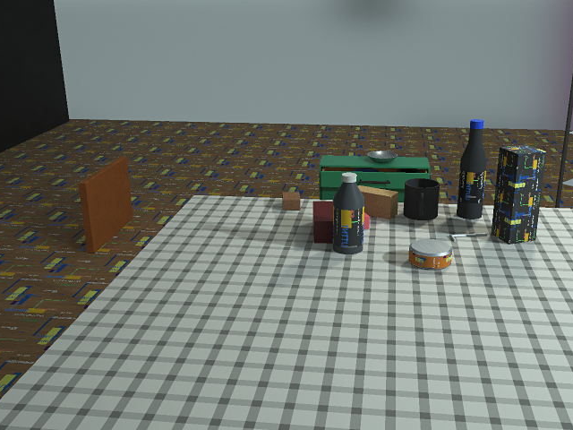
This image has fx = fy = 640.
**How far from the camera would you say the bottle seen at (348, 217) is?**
Its depth is about 1.30 m.

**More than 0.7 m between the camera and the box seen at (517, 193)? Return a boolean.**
True

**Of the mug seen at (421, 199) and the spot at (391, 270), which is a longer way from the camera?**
The mug seen at (421, 199) lies farther out.

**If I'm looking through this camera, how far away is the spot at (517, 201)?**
I'd say 1.33 m.

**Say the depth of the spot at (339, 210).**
Approximately 1.30 m.

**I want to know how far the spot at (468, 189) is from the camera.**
Roughly 1.49 m.

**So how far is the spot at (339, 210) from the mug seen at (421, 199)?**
About 0.26 m.

